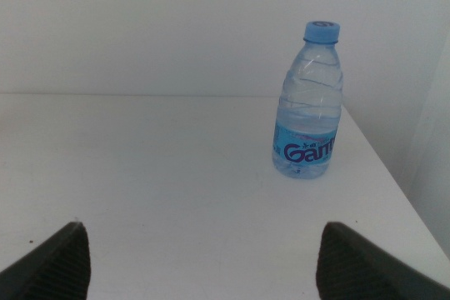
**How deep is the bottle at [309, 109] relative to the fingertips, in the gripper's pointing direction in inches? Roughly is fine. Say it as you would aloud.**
eleven inches

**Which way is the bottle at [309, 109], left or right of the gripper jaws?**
right

